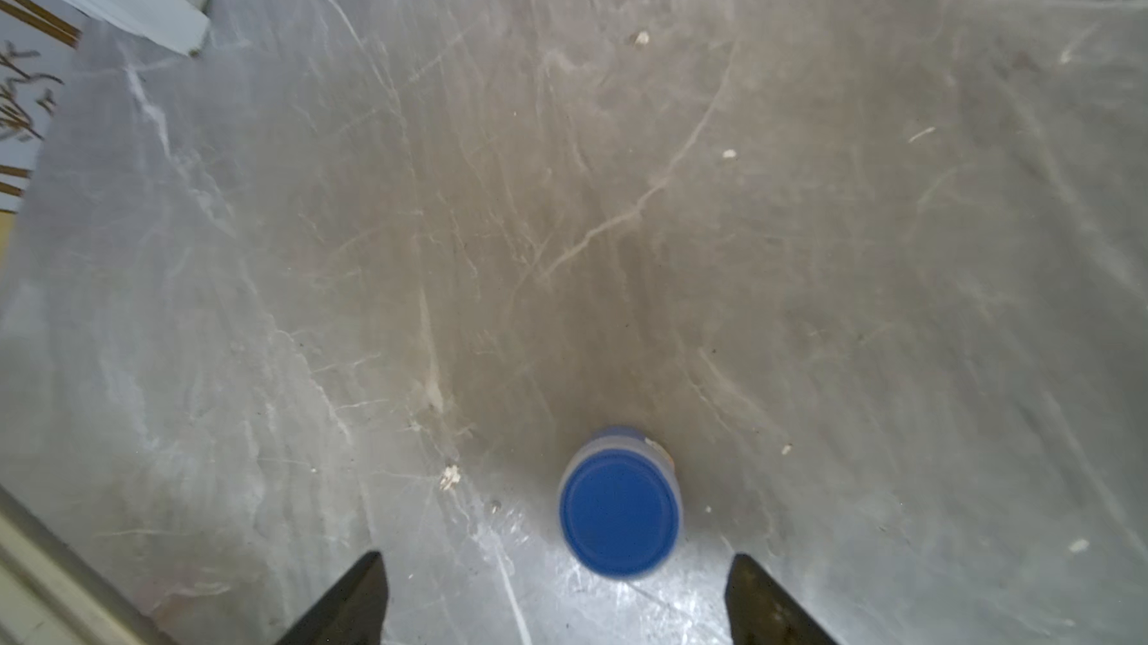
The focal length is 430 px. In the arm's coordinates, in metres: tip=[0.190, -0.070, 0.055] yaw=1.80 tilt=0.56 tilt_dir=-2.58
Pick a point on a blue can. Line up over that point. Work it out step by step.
Blue can: at (620, 501)
Where the gripper would land: (565, 538)
Gap right in the image ≈ 0.015 m
Gap up in the image ≈ 0.010 m
Image right, in the arm's axes = (cos(yaw), sin(yaw)) = (cos(1.80), sin(1.80)) = (-0.227, 0.974)
Image up, in the arm's axes = (-sin(yaw), cos(yaw)) = (-0.974, -0.227)
Move = gap right × image right + gap up × image up = 0.015 × (-0.227, 0.974) + 0.010 × (-0.974, -0.227) = (-0.013, 0.012) m
Goal = tip + move = (0.190, -0.070) + (-0.013, 0.012) = (0.177, -0.058) m
Length of the move = √((-0.013)² + 0.012²) = 0.018 m
Lined up before moving (within 0.02 m)? 0.018 < 0.02, so yes
